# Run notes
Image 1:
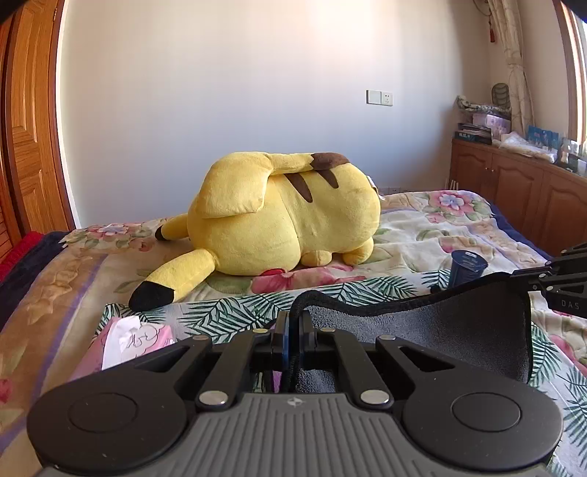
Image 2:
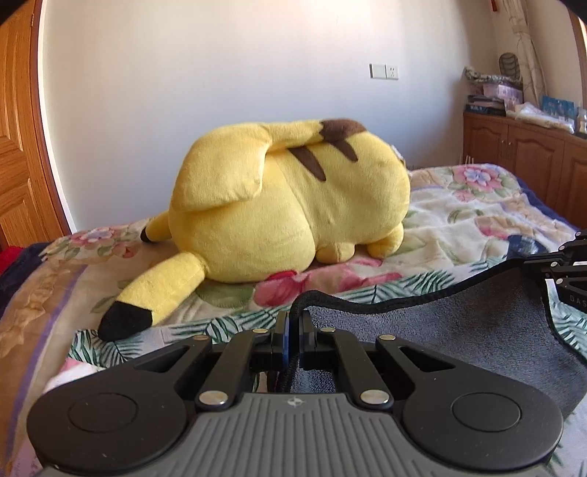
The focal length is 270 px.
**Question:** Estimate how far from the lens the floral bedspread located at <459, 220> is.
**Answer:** Roughly 49.9 centimetres

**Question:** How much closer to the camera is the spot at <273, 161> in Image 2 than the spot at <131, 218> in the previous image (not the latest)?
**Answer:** 102.0 centimetres

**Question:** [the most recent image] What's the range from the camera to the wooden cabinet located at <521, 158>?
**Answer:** Roughly 96.9 centimetres

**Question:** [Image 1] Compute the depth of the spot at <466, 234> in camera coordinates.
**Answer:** Roughly 64.9 centimetres

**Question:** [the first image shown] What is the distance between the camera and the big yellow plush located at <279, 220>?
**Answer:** Roughly 47.2 centimetres

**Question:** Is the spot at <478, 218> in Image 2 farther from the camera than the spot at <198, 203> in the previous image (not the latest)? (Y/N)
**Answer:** Y

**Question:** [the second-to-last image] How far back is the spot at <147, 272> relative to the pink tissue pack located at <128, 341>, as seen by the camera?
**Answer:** Roughly 26.6 centimetres

